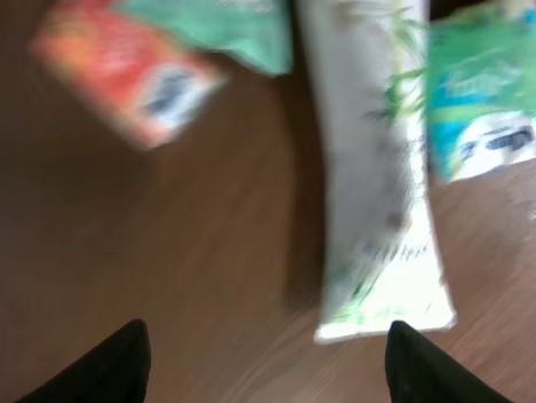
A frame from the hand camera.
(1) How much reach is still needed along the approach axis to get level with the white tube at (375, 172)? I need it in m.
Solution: 0.115 meters
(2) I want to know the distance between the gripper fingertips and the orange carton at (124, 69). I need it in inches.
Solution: 6.3 inches
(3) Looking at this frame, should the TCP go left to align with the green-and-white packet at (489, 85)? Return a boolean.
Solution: false
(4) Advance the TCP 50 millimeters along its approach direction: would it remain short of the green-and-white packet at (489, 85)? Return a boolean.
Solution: true
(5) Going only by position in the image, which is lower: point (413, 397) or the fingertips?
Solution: point (413, 397)
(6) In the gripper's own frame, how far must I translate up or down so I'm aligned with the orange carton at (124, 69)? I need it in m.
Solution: up 0.056 meters
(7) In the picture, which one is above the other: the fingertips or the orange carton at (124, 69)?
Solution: the orange carton at (124, 69)
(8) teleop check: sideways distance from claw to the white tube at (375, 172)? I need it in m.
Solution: right 0.059 meters
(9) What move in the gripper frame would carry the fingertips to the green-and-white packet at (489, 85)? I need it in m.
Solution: right 0.102 meters, then up 0.051 meters, then forward 0.103 meters
